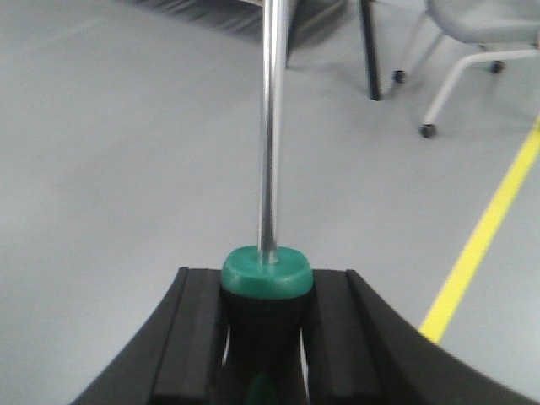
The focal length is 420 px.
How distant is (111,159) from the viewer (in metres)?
1.756

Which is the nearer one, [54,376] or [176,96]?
[54,376]

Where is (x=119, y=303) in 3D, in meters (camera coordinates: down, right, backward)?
(0.350, -0.452, -1.282)

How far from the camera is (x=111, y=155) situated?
177.4 centimetres

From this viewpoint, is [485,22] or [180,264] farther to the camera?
[485,22]

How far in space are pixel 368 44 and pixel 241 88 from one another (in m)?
0.645

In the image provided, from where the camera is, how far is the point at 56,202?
158.6 centimetres

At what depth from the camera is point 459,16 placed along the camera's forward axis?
159.1 centimetres

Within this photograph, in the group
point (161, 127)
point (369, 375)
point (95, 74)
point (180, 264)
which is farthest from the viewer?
point (95, 74)

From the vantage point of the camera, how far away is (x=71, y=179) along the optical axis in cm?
167.5

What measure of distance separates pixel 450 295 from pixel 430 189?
45.3cm

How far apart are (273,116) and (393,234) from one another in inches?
55.09

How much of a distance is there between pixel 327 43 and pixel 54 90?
148.8 cm

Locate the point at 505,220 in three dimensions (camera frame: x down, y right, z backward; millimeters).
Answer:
(112, 824, -1463)

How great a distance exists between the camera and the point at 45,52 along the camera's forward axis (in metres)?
2.431

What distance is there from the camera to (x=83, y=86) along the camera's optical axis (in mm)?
2164

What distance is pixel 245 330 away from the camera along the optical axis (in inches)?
4.28

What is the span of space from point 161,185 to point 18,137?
0.764 meters

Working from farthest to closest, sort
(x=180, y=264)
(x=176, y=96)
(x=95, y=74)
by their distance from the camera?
(x=95, y=74)
(x=176, y=96)
(x=180, y=264)

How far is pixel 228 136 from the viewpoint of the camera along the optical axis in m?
1.847

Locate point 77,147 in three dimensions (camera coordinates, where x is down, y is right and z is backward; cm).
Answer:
(-17.8, -82.1, -181.6)

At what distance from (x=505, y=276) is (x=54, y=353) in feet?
4.432
